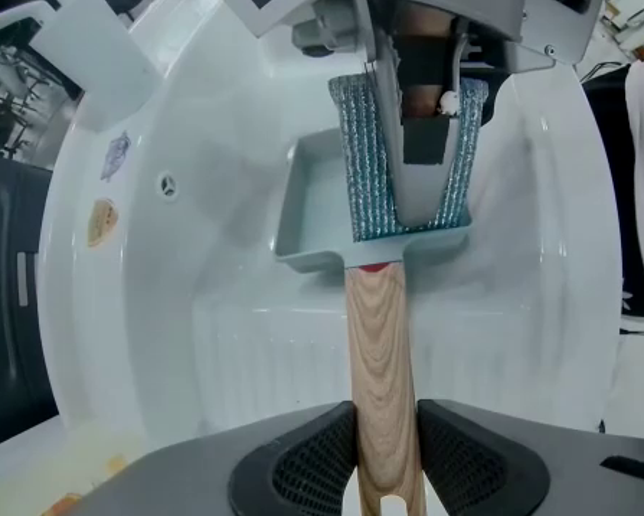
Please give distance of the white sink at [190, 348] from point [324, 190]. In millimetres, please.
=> 193 mm
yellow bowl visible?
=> No
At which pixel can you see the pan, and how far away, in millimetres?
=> [307, 224], 214 mm
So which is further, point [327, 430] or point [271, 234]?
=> Point [271, 234]
